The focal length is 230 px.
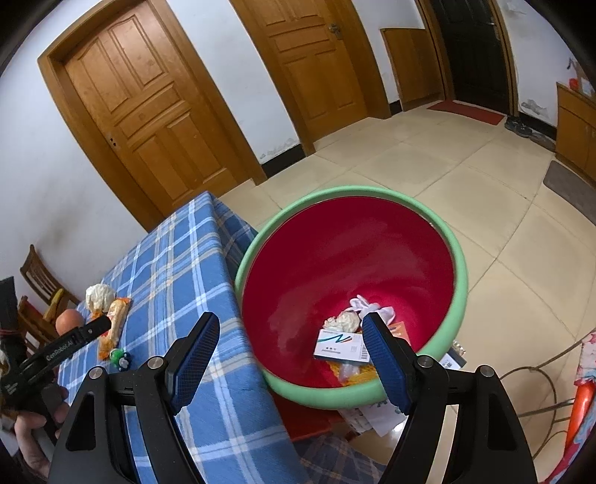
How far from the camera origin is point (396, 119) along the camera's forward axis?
165.2 centimetres

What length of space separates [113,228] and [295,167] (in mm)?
1445

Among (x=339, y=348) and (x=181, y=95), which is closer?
(x=339, y=348)

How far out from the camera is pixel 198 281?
247 mm

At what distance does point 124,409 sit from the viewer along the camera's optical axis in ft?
0.532

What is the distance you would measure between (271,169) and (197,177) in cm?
59.0

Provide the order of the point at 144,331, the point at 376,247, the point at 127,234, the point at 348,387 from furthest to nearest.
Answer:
the point at 127,234 → the point at 376,247 → the point at 144,331 → the point at 348,387

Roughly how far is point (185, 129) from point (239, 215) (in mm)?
801

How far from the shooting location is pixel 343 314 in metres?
0.396

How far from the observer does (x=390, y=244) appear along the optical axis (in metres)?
0.294

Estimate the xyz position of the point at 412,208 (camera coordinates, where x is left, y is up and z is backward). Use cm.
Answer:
(-13.0, 5.0, -22.3)

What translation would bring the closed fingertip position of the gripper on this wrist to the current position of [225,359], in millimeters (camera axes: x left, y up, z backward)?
(56, -49, -40)

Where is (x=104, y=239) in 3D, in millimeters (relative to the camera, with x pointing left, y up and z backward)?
(1437, 117, -1314)

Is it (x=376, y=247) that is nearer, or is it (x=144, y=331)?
(x=144, y=331)

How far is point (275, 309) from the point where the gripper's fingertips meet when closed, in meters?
0.188

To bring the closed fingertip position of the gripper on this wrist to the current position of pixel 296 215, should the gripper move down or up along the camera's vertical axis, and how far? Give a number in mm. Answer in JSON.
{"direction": "up", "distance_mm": 88}

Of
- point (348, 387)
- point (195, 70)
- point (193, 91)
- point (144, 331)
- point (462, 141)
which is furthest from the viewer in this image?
point (193, 91)

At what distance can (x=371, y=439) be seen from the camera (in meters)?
0.294

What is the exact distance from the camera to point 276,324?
310mm

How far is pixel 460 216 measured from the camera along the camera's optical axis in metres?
0.795

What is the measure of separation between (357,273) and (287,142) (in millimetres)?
1464

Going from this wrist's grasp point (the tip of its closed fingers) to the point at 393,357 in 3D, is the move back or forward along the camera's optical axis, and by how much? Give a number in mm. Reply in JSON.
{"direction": "back", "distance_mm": 55}

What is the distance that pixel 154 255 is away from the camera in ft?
1.128

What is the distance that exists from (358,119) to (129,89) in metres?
1.986

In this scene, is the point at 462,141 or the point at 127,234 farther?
the point at 127,234

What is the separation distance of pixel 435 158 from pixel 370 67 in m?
1.081

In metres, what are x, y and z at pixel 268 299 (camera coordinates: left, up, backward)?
(0.033, -0.058, -0.299)
